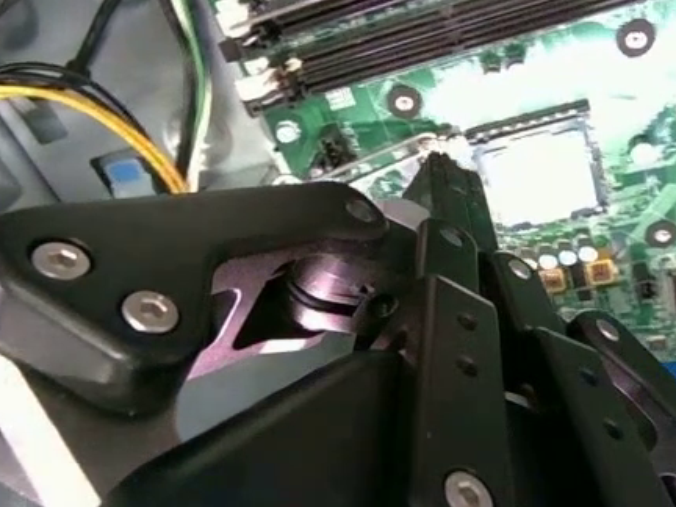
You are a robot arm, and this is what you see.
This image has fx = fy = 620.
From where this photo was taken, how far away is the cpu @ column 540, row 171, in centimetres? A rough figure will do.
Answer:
The camera is 20 cm from the cpu @ column 540, row 171.
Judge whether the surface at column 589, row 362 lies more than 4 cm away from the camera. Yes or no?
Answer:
Yes
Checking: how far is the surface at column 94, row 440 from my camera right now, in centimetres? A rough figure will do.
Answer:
I'd say 7 cm.
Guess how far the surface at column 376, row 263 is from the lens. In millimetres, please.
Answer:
Roughly 114 mm from the viewpoint.
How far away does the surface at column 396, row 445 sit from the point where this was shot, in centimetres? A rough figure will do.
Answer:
Maybe 7 cm.
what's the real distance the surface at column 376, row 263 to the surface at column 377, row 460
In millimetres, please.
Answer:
It comes to 47 mm.
